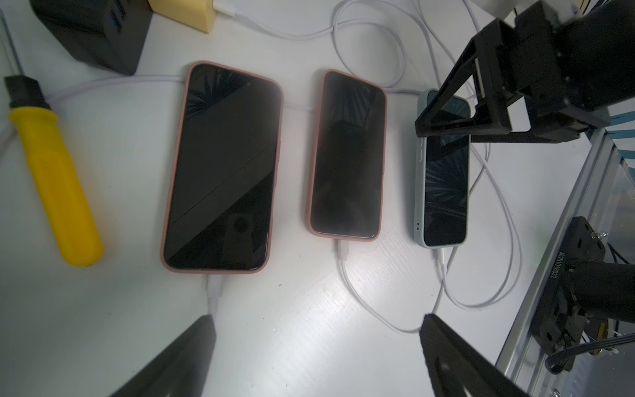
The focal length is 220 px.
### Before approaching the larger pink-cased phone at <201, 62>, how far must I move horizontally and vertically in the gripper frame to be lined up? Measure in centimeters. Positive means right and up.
[-8.8, 9.7]

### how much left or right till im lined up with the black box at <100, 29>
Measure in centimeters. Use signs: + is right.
-12.4

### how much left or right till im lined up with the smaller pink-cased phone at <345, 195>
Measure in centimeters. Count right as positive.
2.6

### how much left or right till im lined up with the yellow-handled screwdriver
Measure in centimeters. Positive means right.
-15.1

